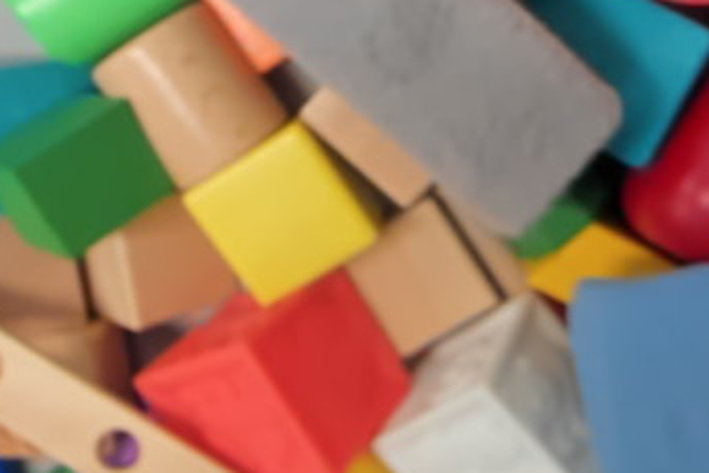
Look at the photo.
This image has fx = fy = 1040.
Q: Jaw opening for the red block at (283, 388)? (in millimetres) Format: JSON
A: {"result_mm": 70}
Q: How wide does the hand have to open to take the small green cube at (74, 173)? (in millimetres) Format: JSON
A: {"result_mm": 47}
Q: Tell me if the yellow cube at (283, 213) is wider than 80 millimetres. Format: JSON
A: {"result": false}
Q: Distance, the yellow cube at (283, 213) to the small green cube at (74, 173)? (in millimetres) Format: JSON
A: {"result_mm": 62}
Q: What depth would a depth sensor at the camera report for the small green cube at (74, 173)? (in millimetres) Format: JSON
A: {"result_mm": 309}
